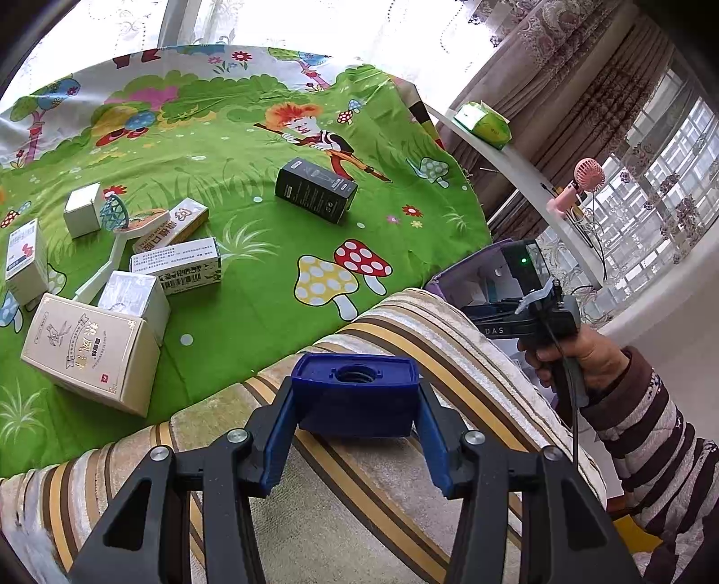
Is the bed at [251, 287] or the striped cushion at [405, 494] the nearer one? the striped cushion
how far between the cap at [357, 393] and the bed at [251, 287]
Measure in millimetres. 158 millimetres
I want to know how far the striped cushion at [405, 494] is from the point at [344, 91]. Measure in millimetres. 603 millimetres
What's the camera's distance to the point at [226, 496]? Measure in millimetres. 51 millimetres
Compute the depth of the cap at [357, 393] in camera coordinates. Measure in millimetres. 102 millimetres
What is the distance between the camera and the point at [405, 366]? Measure in millimetres. 115 millimetres
